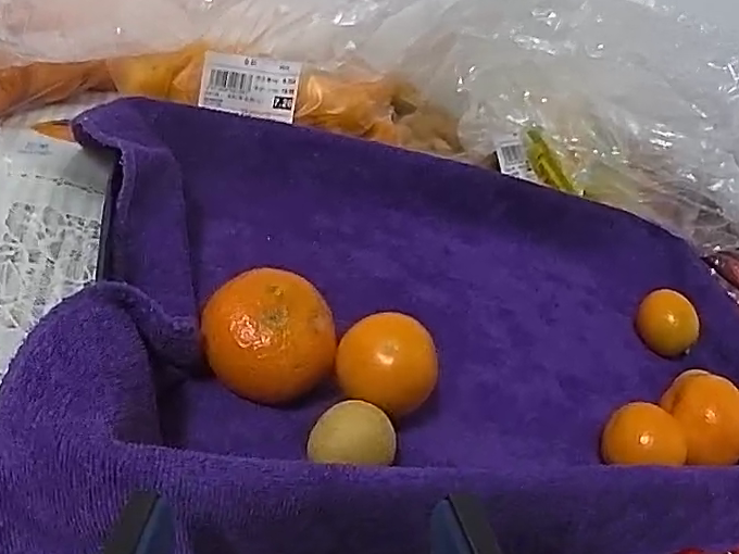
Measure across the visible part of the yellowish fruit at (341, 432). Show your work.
Physical size ≈ 2.4 cm
Edges: (310, 432), (396, 432)
Apparent size = 396 − 310 = 86 px
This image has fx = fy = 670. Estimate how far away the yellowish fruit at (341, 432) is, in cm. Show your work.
Depth = focal length × physical size ÷ apparent size = 670 × 2.4 ÷ 86 = 18.7 cm
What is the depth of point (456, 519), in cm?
10.5
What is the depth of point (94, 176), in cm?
28.7
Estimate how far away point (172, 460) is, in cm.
14.0
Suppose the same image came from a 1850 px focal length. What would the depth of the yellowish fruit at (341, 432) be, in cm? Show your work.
Depth = focal length × physical size ÷ apparent size = 1850 × 2.4 ÷ 86 = 51.6 cm
